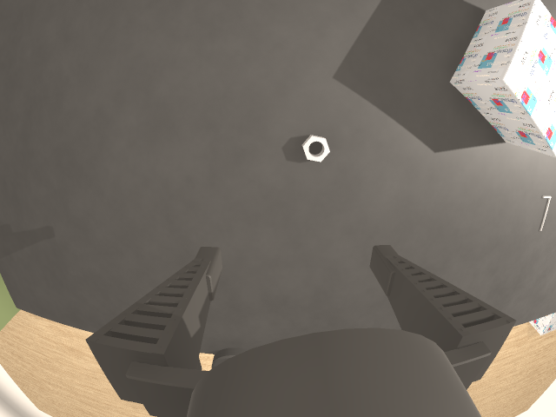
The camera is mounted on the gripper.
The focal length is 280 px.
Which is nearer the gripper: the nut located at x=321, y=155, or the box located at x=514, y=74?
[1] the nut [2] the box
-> 1
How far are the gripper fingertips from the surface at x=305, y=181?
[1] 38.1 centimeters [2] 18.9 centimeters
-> 2
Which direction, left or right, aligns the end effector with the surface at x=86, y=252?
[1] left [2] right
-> 1
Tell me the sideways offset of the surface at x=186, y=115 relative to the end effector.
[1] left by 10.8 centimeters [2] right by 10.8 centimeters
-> 1
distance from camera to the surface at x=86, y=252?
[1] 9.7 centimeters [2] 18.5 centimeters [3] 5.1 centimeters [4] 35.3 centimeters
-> 4
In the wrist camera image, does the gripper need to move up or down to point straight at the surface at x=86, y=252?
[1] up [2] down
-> 2
